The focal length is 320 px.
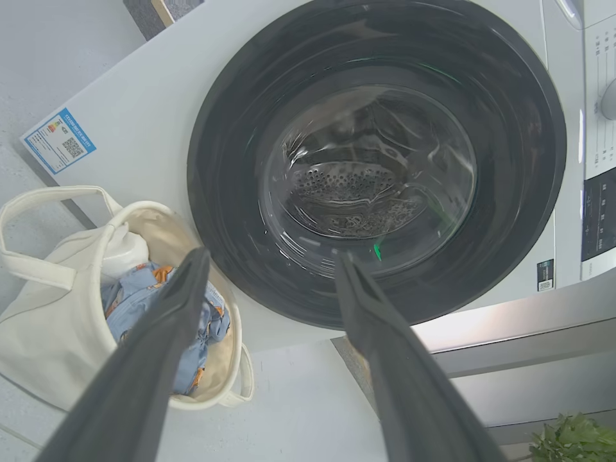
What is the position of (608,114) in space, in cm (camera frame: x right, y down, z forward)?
(36.4, -14.1, 39.4)

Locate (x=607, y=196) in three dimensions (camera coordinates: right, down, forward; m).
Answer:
(0.418, -0.048, 0.461)

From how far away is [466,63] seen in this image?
35.4 cm

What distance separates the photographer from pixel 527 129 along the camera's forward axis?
38.4cm

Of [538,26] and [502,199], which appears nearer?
[538,26]

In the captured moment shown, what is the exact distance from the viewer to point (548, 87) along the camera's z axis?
1.160ft

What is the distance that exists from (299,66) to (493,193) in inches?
12.16

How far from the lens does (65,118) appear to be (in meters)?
0.430

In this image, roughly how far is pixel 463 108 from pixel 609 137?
0.633 feet

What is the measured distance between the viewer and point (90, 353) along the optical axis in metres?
0.321

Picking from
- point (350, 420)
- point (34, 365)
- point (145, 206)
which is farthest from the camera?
point (350, 420)

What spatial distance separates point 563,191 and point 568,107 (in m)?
0.118

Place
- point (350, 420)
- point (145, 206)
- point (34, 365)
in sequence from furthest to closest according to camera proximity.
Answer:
point (350, 420)
point (145, 206)
point (34, 365)

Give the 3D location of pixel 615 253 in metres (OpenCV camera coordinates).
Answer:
(0.483, 0.036, 0.521)

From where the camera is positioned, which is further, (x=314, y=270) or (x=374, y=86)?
(x=314, y=270)

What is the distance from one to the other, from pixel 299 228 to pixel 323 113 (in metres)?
0.208

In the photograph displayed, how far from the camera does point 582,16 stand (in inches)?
13.44

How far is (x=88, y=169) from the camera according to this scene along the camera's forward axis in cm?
47.5

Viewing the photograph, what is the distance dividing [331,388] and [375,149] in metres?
1.307

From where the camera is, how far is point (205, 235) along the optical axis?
0.487m

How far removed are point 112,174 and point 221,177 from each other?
0.193 meters

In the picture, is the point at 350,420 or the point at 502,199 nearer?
the point at 502,199

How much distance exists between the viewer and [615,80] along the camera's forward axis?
37.3 cm
